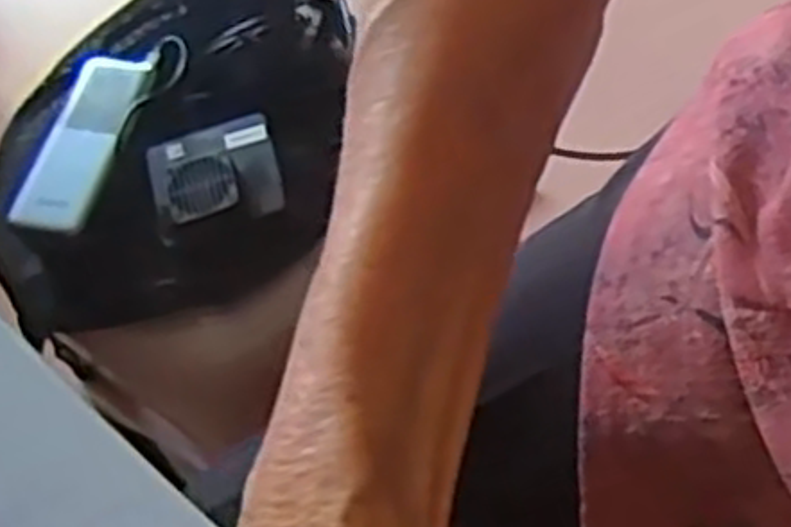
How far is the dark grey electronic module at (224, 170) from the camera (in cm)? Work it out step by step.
Edges: (152, 192), (277, 159)
Actual span ≈ 8.0 cm
Apparent span = √((277 − 152)² + (192 − 159)²) = 129 px
Focal length ≈ 1170 px
Distance from the camera = focal length × actual span ÷ apparent span = 1170 × 8.0 ÷ 129 = 72.6 cm
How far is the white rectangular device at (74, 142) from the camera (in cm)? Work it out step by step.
Edges: (122, 59), (38, 229)
Actual span ≈ 12.0 cm
Apparent span = √((122 − 38)² + (229 − 59)²) = 190 px
Distance from the camera = focal length × actual span ÷ apparent span = 1170 × 12.0 ÷ 190 = 73.9 cm
